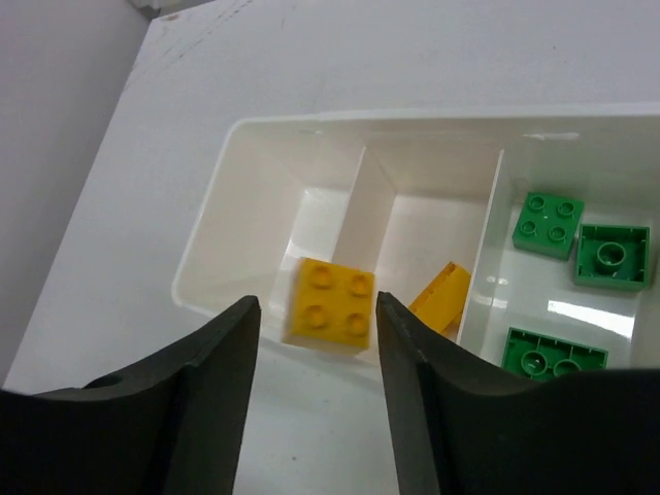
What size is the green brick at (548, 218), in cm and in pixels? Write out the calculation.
True size ≈ 3.5 cm
Opposite edges: (540, 253), (554, 195)
Size in pixels = sqrt((554 - 540)^2 + (253 - 195)^2) = 60 px
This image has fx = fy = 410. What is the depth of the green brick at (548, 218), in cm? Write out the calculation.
Distance from the camera = focal length * true size / size in pixels = 410 * 3.5 / 60 = 23.9 cm
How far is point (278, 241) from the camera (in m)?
0.350
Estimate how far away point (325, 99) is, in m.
0.393
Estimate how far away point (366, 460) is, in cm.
27.3
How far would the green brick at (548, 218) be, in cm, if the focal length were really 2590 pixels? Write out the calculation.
Distance from the camera = focal length * true size / size in pixels = 2590 * 3.5 / 60 = 151.1 cm
